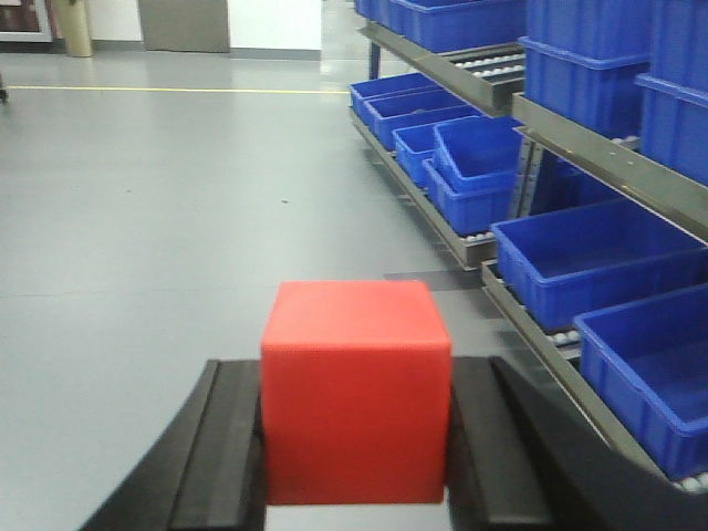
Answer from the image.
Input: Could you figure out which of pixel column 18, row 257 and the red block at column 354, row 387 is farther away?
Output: Pixel column 18, row 257.
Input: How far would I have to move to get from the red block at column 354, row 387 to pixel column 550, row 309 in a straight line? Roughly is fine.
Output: ~5 ft.
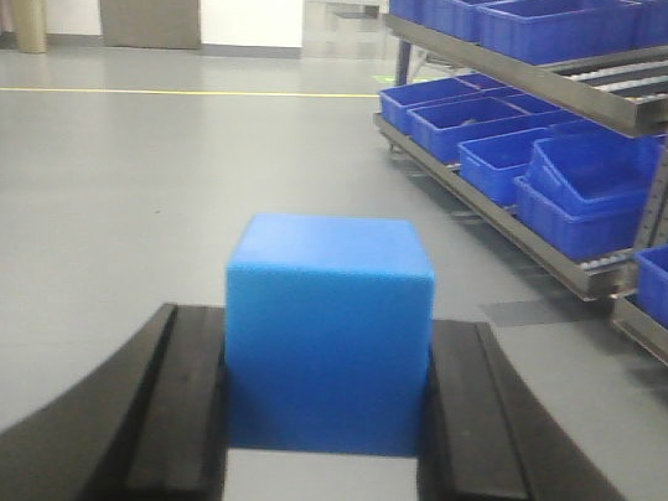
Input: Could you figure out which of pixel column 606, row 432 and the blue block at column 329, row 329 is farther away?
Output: Pixel column 606, row 432.
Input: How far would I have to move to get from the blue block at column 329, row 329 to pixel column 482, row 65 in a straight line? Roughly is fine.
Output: ~8 ft.
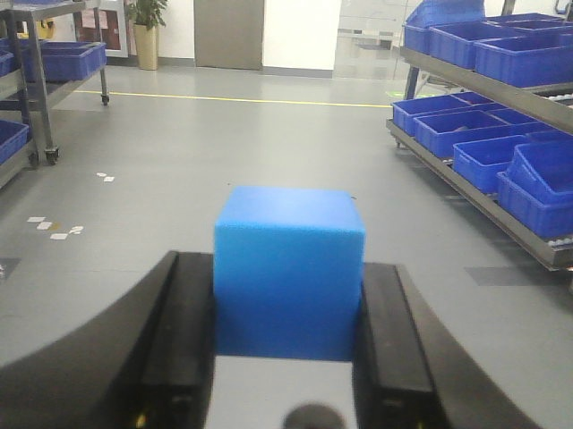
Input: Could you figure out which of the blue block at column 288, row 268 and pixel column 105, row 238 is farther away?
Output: Pixel column 105, row 238.
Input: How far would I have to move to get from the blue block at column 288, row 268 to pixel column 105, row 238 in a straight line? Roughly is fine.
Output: ~7 ft.
